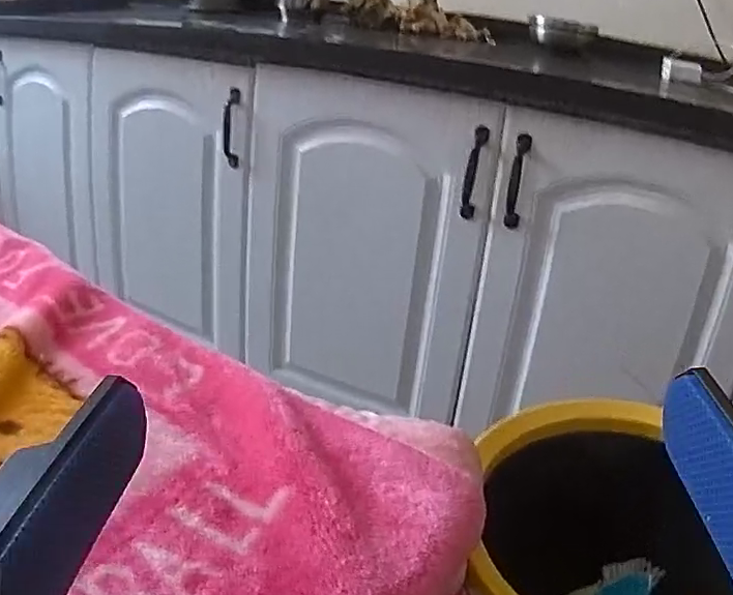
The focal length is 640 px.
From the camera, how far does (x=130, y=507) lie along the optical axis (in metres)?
0.31

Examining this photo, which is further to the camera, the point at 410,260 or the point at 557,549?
the point at 410,260

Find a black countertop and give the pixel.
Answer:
(501, 57)

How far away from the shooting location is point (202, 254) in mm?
1104

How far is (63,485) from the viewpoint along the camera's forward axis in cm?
8.4

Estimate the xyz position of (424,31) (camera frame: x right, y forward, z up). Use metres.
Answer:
(0.111, 1.147, 0.510)

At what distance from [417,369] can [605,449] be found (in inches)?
19.30

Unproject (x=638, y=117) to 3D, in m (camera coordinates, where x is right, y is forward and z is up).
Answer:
(0.320, 0.680, 0.206)

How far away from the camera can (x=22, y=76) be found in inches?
46.69

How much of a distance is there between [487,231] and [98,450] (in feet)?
2.57

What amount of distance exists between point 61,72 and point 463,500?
45.81 inches

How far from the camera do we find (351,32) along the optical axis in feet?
3.36

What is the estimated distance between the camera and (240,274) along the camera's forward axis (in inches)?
42.39

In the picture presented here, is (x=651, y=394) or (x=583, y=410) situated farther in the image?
(x=651, y=394)

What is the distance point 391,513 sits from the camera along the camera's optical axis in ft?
1.08

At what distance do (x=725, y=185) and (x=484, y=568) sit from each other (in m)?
0.56

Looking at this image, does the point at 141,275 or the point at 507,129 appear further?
the point at 141,275

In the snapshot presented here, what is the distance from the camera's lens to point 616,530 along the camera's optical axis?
20.81 inches
